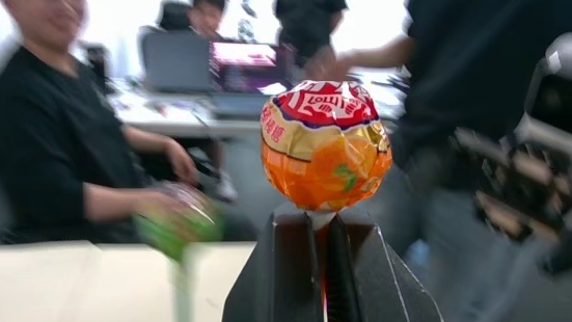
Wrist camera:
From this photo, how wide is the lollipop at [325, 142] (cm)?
2.6 centimetres.

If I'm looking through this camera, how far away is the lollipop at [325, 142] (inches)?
3.1 inches.

